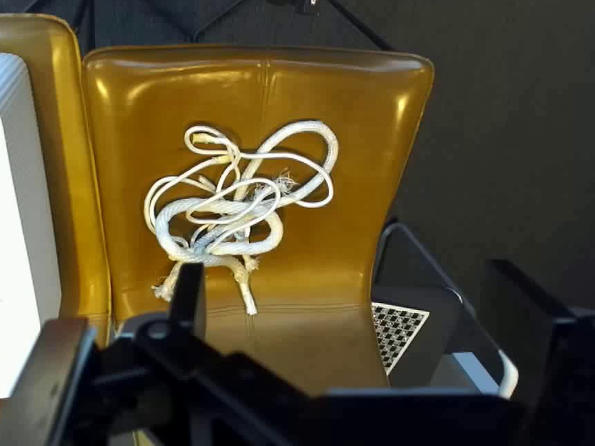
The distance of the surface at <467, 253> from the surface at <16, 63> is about 67.0 in.
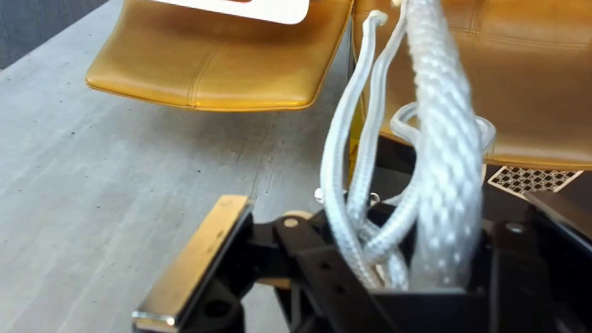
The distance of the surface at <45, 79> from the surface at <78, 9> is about 37.1 in.
